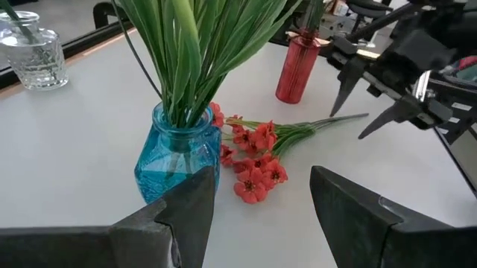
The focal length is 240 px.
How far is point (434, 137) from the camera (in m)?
0.459
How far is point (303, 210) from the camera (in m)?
0.294
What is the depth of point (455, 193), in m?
0.356
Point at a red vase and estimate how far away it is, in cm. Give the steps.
Position in the image: (303, 48)
Endpoints: (286, 102), (307, 38)
Apparent size = sqrt((307 - 286)**2 + (102 - 38)**2) = 67 px
Actual size ~ 11.7 cm
Depth = focal length * actual size / apparent size = 240 * 11.7 / 67 = 41.9 cm
